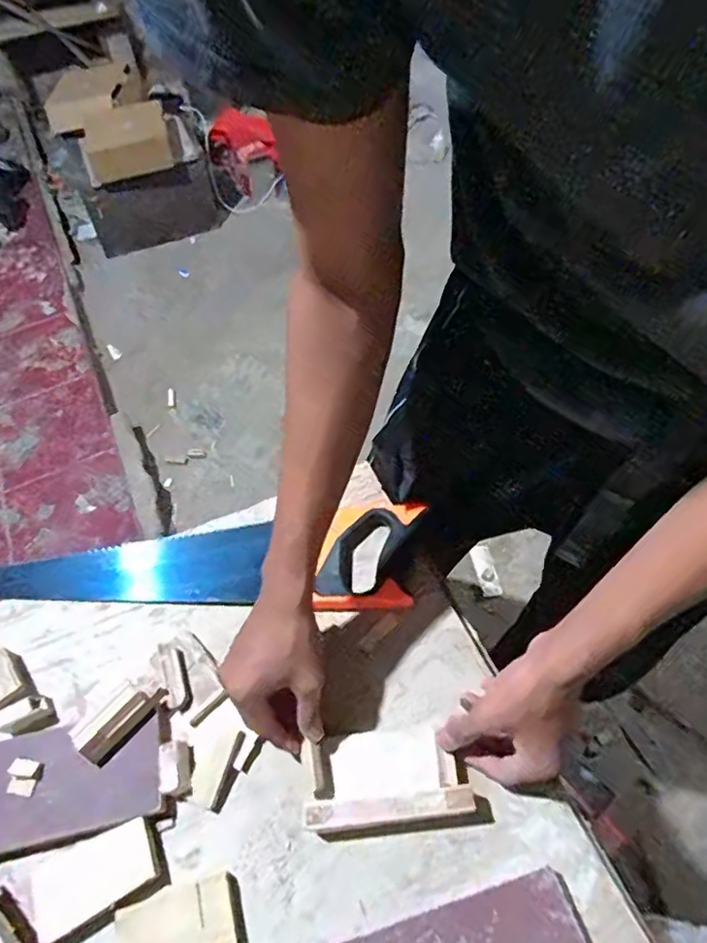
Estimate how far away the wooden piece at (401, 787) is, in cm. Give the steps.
Edges: (303, 810), (472, 786)
True span ≈ 14.3 cm
Span in pixels = √((472 - 303)² + (810 - 786)²) = 171 px
Focal length ≈ 570 px
Distance = focal length · true span / span in pixels = 570 · 14.3 / 171 = 47.7 cm
